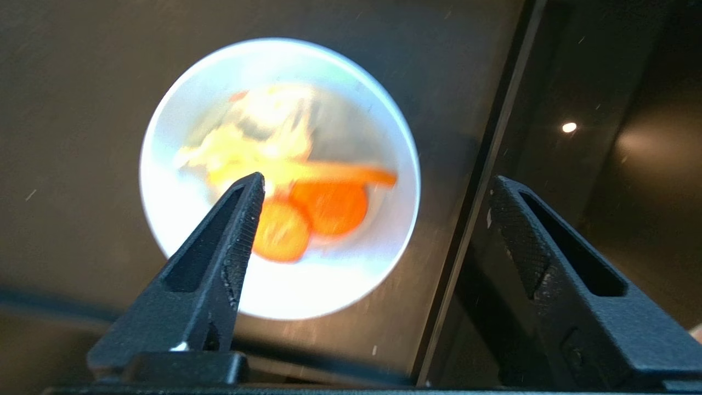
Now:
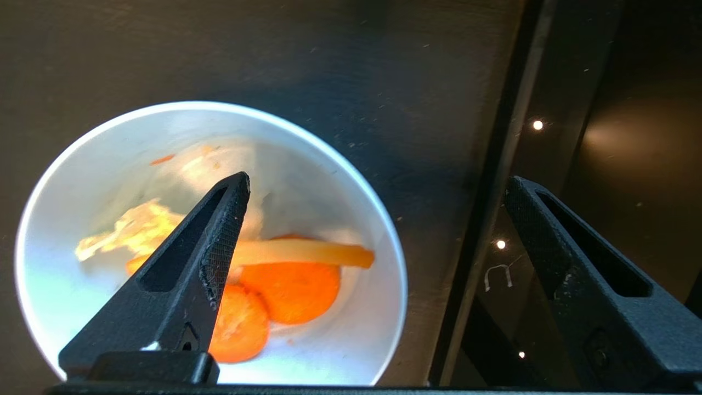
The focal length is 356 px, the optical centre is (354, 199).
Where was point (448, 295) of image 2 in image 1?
[456, 225]
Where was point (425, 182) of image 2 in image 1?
[443, 126]
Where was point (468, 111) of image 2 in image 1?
[481, 68]
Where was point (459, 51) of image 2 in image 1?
[476, 18]
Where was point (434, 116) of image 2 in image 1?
[452, 71]
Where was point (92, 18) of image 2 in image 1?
out of view
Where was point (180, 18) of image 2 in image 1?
out of view
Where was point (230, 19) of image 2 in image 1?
out of view
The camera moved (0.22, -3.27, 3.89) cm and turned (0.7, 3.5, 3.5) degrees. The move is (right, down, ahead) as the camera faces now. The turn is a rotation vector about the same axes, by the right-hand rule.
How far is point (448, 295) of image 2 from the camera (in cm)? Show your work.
Match in image 1: (456, 225)
Lens distortion: small
Without the rotation = (456, 225) rotated by (-0.7, -3.5, -3.5) degrees = (434, 223)
Disparity in y = 223 - 295 = -72 px
Pixels from centre = 223 - 199 = 24 px
Depth = (focal length * move down - pixels from centre * move ahead) / disparity = (356 * (-3.27) - 24 * 3.89) / (-72) = (-1164.12 - 93.36) / (-72) = -1257.48 / (-72) = 17.5 cm
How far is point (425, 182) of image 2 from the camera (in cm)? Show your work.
Match in image 1: (443, 126)
Lens distortion: small
Without the rotation = (443, 126) rotated by (-0.7, -3.5, -3.5) degrees = (416, 127)
Disparity in y = 127 - 182 = -55 px
Pixels from centre = 127 - 199 = -72 px
Depth = (focal length * move down - pixels from centre * move ahead) / disparity = (356 * (-3.27) - (-72) * 3.89) / (-55) = (-1164.12 - (-280.08)) / (-55) = -884.04 / (-55) = 16.1 cm
